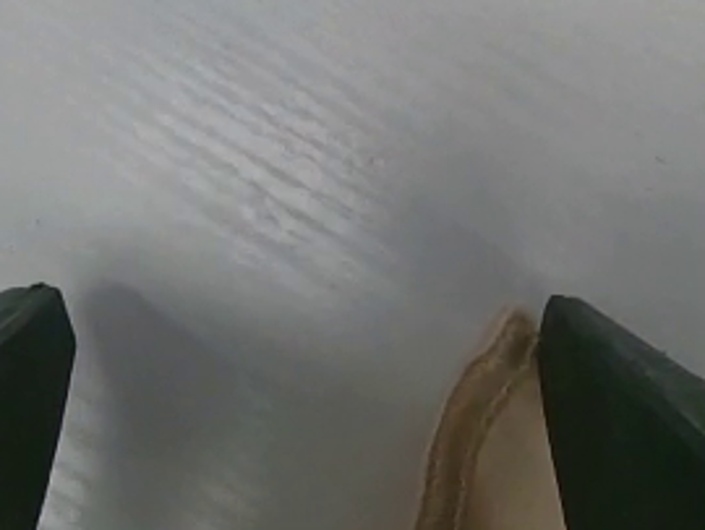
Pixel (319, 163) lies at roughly 6.3 in from the camera.
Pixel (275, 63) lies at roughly 6.3 in from the camera.
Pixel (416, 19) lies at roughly 6.2 in from the camera.
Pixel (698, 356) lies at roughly 6.1 in from the camera.
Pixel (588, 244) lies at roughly 6.1 in from the camera.
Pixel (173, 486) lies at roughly 6.4 in from the camera.
